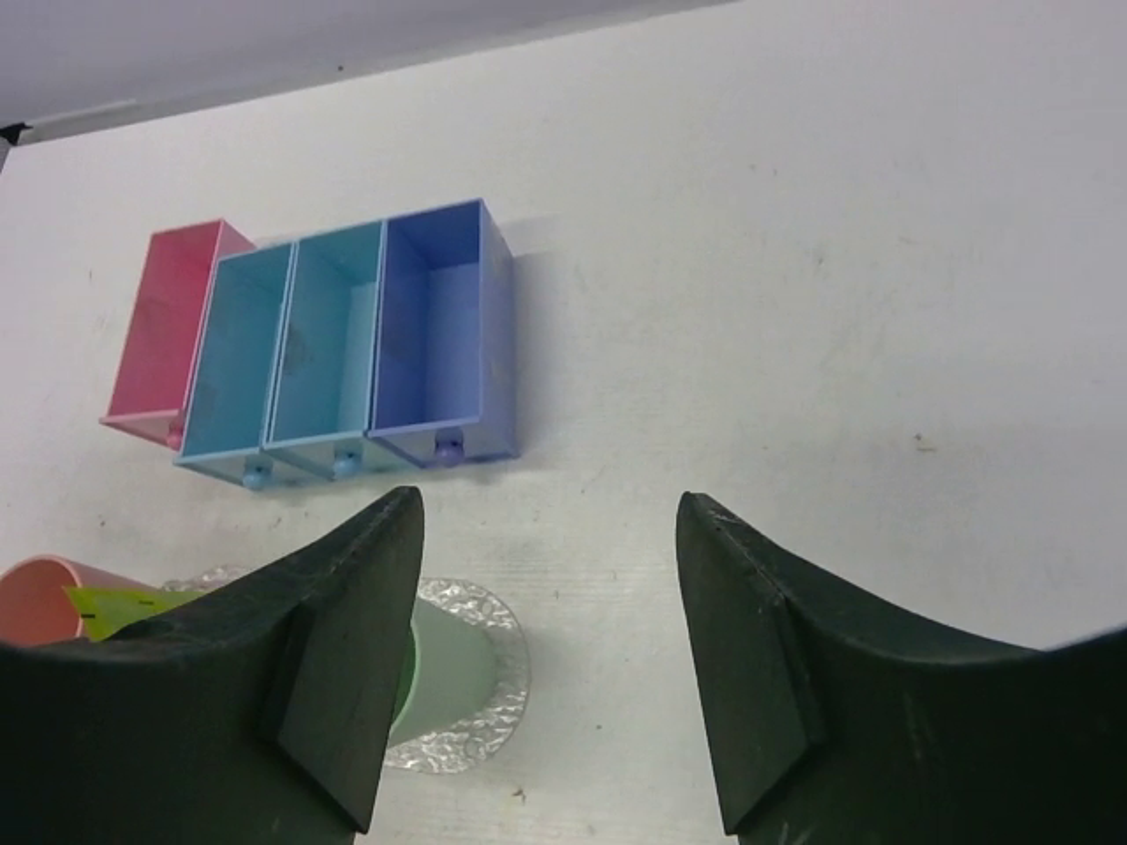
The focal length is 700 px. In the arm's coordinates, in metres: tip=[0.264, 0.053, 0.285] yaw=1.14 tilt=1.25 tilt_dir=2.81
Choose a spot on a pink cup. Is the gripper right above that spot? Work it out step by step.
Pink cup: pixel (37, 611)
Spot straight below the gripper: (698, 620)
Error right in the picture ~ -0.392 m
Error up in the picture ~ 0.006 m
Picture right, in the arm's axes = (cos(yaw), sin(yaw)) = (cos(1.14), sin(1.14)) = (0.418, 0.909)
Picture up, in the arm's axes = (-sin(yaw), cos(yaw)) = (-0.909, 0.418)
Move = error right * picture right + error up * picture up = -0.392 * (0.418, 0.909) + 0.006 * (-0.909, 0.418) = (-0.169, -0.354) m
Goal = tip + move = (0.264, 0.053) + (-0.169, -0.354) = (0.095, -0.301) m
Distance to move = sqrt((-0.169)**2 + (-0.354)**2) = 0.392 m
Lined up (within 0.02 m)? 0.392 >= 0.02, so no
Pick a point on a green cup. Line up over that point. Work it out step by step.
Green cup: pixel (448, 678)
Spot straight below the gripper: (698, 620)
Error right in the picture ~ -0.116 m
Error up in the picture ~ -0.032 m
Picture right, in the arm's axes = (cos(yaw), sin(yaw)) = (cos(1.14), sin(1.14)) = (0.418, 0.909)
Picture up, in the arm's axes = (-sin(yaw), cos(yaw)) = (-0.909, 0.418)
Move = error right * picture right + error up * picture up = -0.116 * (0.418, 0.909) + (-0.032) * (-0.909, 0.418) = (-0.019, -0.119) m
Goal = tip + move = (0.264, 0.053) + (-0.019, -0.119) = (0.245, -0.066) m
Distance to move = sqrt((-0.019)**2 + (-0.119)**2) = 0.121 m
Lined up before moving (within 0.02 m)? 0.121 >= 0.02, so no
